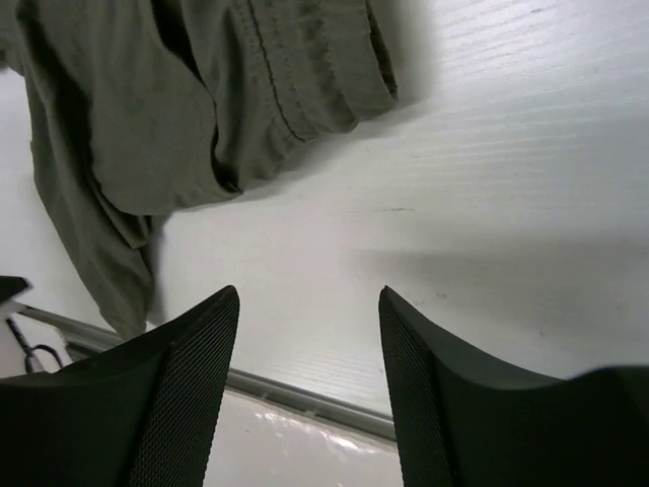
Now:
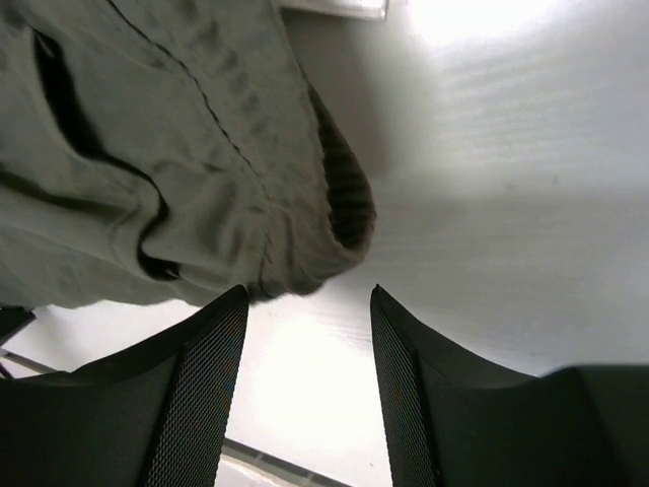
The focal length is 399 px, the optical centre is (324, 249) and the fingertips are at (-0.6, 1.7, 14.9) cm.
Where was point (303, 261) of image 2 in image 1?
[347, 96]
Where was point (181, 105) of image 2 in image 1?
out of view
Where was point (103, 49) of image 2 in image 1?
out of view
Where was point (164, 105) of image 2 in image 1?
out of view
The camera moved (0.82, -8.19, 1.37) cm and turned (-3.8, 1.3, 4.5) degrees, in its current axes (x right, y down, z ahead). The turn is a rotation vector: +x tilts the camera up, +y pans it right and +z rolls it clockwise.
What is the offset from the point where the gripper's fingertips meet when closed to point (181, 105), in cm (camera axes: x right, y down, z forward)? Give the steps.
Match in image 1: out of view, so can't triangulate
Estimated depth ≈ 14.6 cm
Right of the camera = (x - centre x) * depth / focal length = (181 - 324) * 14.6 / 399 = -5.2 cm
Down from the camera = (y - centre y) * depth / focal length = (105 - 249) * 14.6 / 399 = -5.3 cm
Offset = (right, down, depth) - fingertips = (-5.2, -5.3, 14.6) - (-0.6, 1.7, 14.9) = (-4.6, -7.0, -0.3) cm
Between the fingers? no
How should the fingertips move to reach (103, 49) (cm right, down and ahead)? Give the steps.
Match in image 1: out of view, so can't triangulate
Estimated depth ≈ 14.6 cm
Right of the camera ≈ -8.2 cm
Down from the camera ≈ -7.5 cm
Offset = (right, down, depth) - fingertips = (-8.2, -7.5, 14.6) - (-0.6, 1.7, 14.9) = (-7.6, -9.2, -0.3) cm
Between the fingers? no
